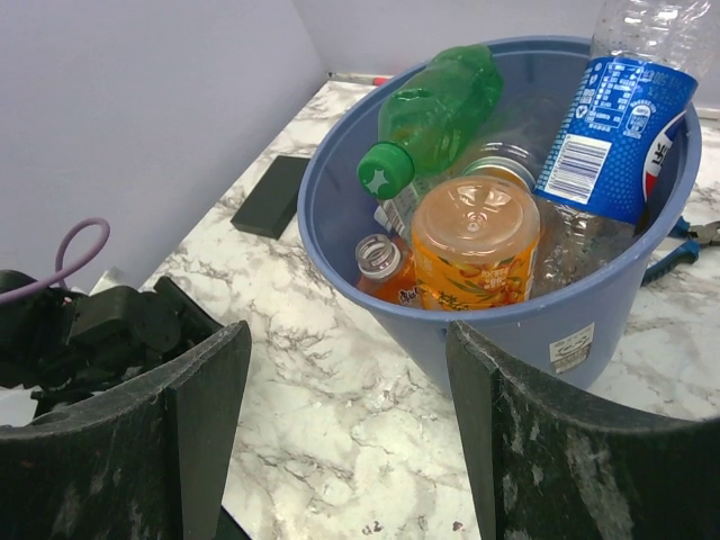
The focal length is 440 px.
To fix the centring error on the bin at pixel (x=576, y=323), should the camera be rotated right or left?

right

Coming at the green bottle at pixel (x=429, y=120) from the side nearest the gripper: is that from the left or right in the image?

left

